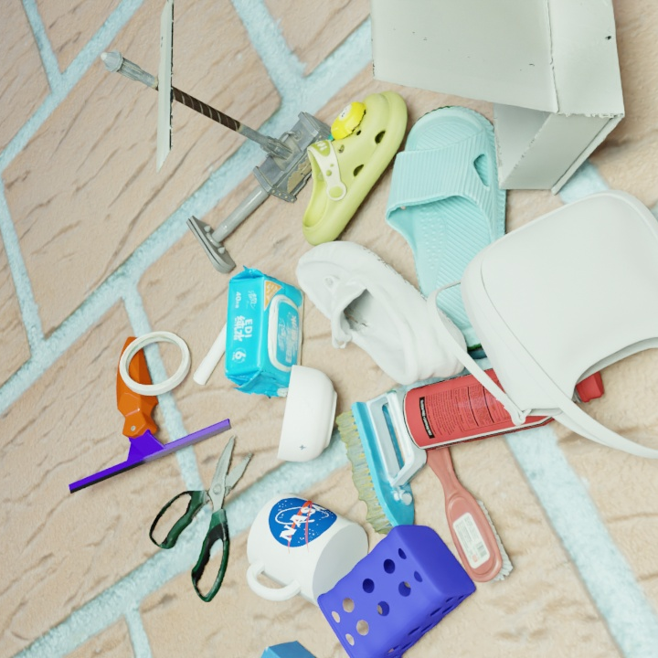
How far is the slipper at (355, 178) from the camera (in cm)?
93.0
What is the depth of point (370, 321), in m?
0.828
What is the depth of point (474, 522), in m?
0.792
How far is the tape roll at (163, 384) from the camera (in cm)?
109.0
